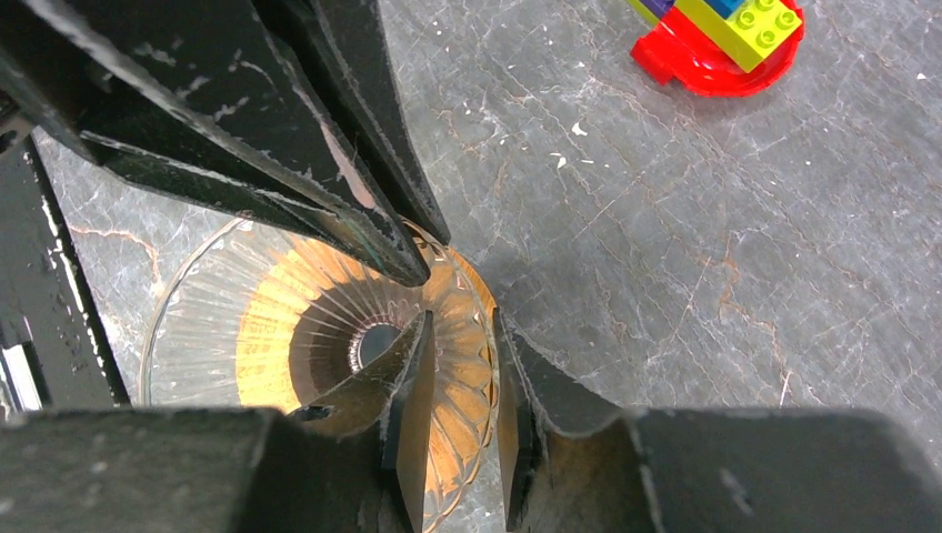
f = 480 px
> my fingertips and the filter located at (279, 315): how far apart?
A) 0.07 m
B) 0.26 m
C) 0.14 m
A) 0.07 m
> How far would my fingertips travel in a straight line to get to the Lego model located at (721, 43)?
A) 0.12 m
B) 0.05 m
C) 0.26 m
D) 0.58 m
C) 0.26 m
